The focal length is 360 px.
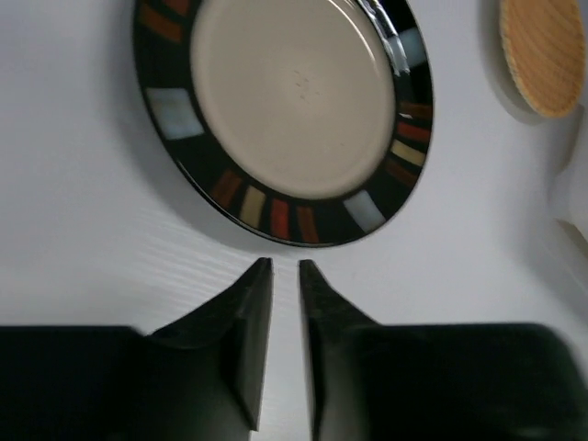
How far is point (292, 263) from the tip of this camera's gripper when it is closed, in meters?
0.098

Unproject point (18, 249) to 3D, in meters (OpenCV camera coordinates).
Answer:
(-0.133, 0.011, 0.170)

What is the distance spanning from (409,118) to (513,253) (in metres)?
0.215

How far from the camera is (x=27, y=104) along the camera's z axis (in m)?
0.172

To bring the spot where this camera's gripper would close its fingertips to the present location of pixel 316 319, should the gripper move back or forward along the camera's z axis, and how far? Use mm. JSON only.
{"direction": "back", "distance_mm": 67}

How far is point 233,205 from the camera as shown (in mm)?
201

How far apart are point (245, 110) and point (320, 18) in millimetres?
92

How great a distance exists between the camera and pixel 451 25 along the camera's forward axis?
0.337 m

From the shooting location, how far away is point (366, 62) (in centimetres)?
27.0

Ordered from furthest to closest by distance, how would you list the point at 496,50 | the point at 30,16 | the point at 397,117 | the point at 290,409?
1. the point at 496,50
2. the point at 397,117
3. the point at 290,409
4. the point at 30,16

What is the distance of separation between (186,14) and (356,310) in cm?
18.9

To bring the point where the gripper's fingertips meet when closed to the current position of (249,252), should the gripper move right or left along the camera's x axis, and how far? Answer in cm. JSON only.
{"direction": "left", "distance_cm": 2.4}

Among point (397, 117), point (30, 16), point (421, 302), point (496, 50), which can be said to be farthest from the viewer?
point (496, 50)

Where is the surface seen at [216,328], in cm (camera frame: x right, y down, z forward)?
(-1.7, 2.2, 7.7)

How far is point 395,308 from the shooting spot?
296 mm

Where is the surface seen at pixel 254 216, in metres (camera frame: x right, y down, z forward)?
(-0.024, -0.005, 0.207)

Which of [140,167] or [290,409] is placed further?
[290,409]

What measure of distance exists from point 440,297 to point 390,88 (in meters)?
0.187

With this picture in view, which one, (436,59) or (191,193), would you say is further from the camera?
(436,59)

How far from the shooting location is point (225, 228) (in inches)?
8.77

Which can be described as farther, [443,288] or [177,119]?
[443,288]

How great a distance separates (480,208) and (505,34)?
16.9cm

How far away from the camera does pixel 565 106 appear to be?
1.346 ft

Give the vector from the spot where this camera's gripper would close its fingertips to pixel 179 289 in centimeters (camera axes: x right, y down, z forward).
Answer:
(-6.2, 2.1, 5.9)

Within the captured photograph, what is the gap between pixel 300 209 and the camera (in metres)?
0.231

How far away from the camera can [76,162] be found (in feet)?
0.598

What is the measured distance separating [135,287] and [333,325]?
0.155 metres
